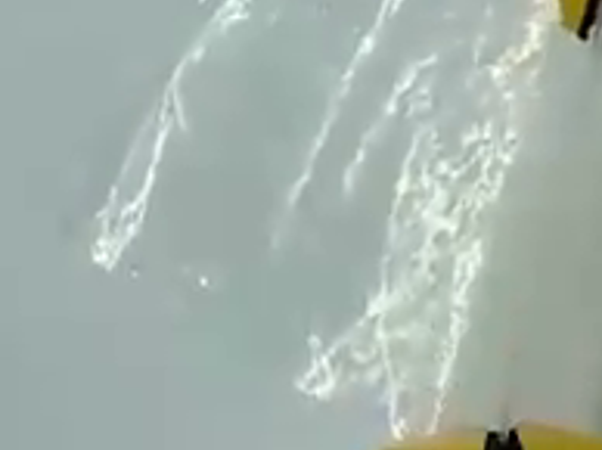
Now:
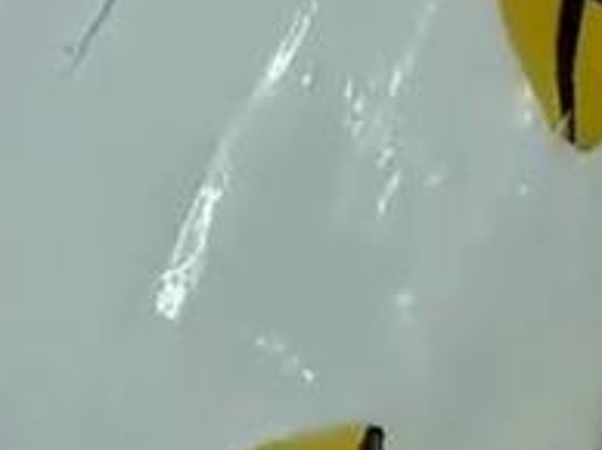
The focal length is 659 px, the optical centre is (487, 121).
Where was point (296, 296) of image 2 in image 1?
[246, 219]
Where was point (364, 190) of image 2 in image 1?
[332, 114]
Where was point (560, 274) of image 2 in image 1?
[542, 226]
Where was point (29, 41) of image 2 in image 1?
out of view
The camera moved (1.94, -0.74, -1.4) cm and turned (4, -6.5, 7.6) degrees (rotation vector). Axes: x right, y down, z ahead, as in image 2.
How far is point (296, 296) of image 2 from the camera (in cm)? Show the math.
In image 1: (246, 219)
Lens distortion: too large to triangulate
Depth: about 23.9 cm
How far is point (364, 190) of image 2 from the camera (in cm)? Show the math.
In image 1: (332, 114)
Lens distortion: small
Without the rotation = (332, 114) rotated by (-4, 6.5, -7.6) degrees = (412, 175)
Shift in x = 412 - 364 = 48 px
Pixels from centre = 412 - 487 = -75 px
Depth = (focal length * move right - pixels from centre * move ahead) / shift = (659 * 1.94 - (-75) * (-1.4)) / 48 = (1278.46 - 105) / 48 = 1173.46 / 48 = 24.4 cm
